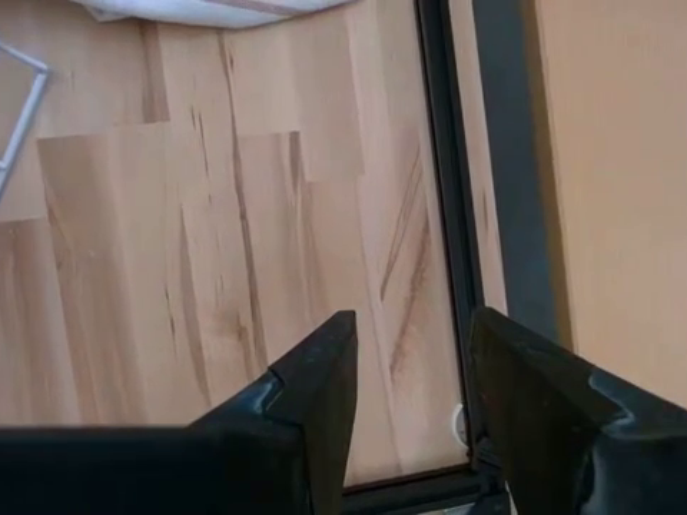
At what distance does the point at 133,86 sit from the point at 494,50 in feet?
0.88

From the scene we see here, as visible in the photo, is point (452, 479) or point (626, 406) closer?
point (626, 406)

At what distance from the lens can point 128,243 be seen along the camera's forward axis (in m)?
0.32

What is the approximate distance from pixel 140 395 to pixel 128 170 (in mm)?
156

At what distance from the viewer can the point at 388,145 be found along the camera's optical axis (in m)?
0.34

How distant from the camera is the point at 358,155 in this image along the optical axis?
34.3cm

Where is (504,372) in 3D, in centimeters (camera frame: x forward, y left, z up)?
(8.1, -2.9, -2.1)

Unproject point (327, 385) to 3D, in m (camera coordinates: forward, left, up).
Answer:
(0.070, 0.002, -0.019)

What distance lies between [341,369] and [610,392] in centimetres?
4.1

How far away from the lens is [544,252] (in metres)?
0.36

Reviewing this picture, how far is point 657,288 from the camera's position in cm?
37.6

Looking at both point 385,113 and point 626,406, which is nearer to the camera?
point 626,406

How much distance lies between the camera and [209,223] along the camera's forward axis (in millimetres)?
330

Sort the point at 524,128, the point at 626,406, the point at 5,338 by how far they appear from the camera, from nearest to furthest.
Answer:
the point at 626,406
the point at 5,338
the point at 524,128

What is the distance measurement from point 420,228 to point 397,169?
4.7cm

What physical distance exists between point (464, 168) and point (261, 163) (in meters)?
0.15

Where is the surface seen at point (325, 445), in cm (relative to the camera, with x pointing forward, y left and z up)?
(7.1, 0.3, -2.9)

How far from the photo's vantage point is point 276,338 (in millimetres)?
336

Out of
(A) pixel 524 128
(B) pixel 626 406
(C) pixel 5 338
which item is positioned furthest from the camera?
(A) pixel 524 128

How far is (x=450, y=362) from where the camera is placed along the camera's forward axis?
35.1cm

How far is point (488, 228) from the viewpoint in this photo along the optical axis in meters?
0.35

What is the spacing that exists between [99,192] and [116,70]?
8.4 cm

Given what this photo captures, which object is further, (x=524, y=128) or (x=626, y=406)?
(x=524, y=128)
